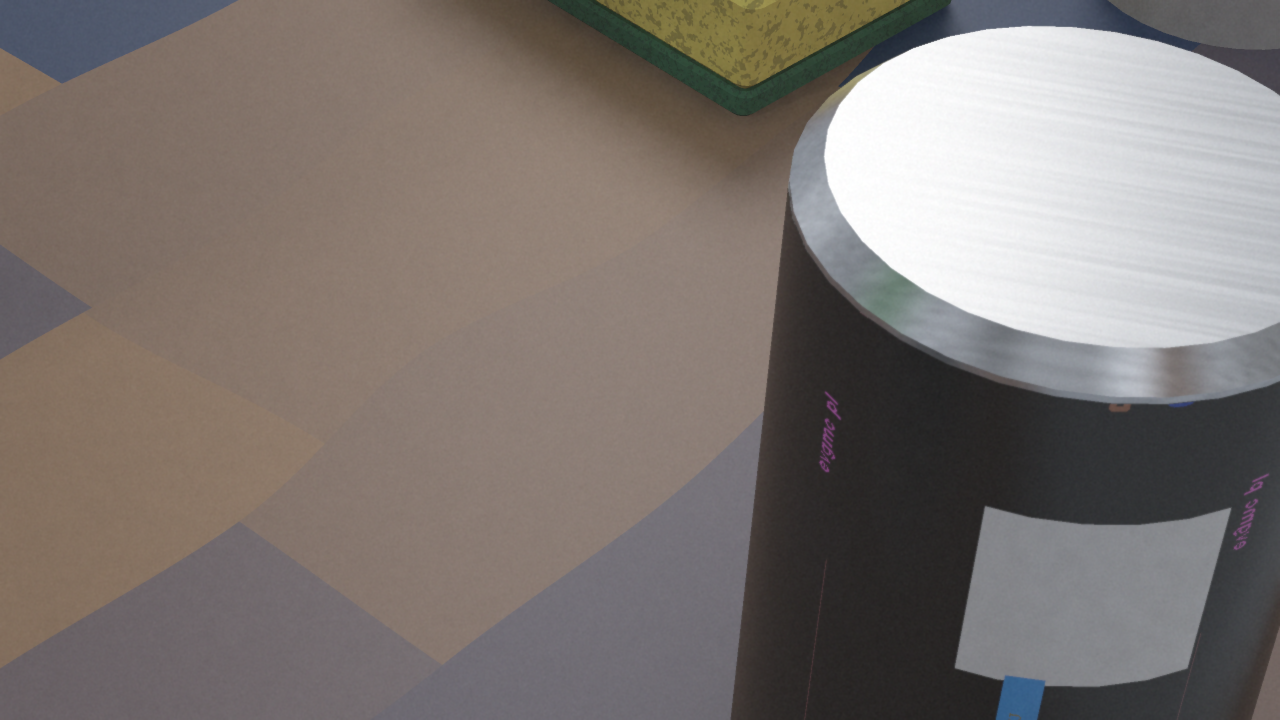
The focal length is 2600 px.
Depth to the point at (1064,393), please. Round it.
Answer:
12 in.
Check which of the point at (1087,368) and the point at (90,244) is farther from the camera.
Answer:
The point at (90,244).
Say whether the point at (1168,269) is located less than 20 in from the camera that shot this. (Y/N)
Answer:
Y.
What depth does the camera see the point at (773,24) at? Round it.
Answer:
20 in.
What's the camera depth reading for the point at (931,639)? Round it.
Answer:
13 in.
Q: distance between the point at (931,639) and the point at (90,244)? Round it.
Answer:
8 in.
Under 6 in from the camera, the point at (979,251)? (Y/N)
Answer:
N.
